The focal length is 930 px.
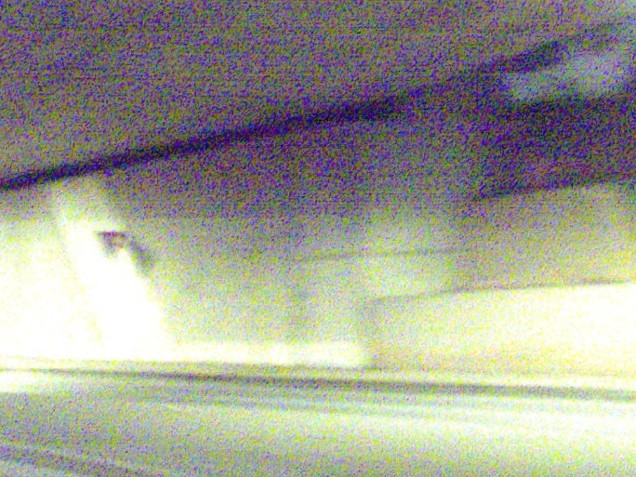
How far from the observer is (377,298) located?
1784cm

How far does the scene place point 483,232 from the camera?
17498 mm

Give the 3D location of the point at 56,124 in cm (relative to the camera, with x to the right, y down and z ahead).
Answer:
(-510, -216, 1839)

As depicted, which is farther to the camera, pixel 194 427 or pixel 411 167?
pixel 411 167

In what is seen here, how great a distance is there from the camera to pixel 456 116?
1812cm

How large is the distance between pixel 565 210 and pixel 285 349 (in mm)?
6338

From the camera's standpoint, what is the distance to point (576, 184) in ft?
57.1

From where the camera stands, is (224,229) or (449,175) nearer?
(449,175)

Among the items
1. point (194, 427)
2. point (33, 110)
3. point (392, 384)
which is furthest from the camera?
point (33, 110)

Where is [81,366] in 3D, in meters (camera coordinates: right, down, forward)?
(-5.59, 2.97, 21.95)

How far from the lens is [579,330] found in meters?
14.8

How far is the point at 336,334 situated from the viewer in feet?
59.9

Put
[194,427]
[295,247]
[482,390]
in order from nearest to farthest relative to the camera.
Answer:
[194,427], [482,390], [295,247]

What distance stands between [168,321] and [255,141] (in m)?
4.51

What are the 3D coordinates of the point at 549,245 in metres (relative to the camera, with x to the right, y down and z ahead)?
(4.14, 0.13, 16.56)

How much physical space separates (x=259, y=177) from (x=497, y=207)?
521 centimetres

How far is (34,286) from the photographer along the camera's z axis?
81.2ft

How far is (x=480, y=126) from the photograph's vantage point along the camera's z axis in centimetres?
1823

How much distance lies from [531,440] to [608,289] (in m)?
6.99

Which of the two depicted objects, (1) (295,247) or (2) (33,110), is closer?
(2) (33,110)

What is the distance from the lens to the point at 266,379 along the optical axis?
17.2m

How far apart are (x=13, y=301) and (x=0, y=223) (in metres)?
2.17

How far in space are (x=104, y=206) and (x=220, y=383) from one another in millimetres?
7092
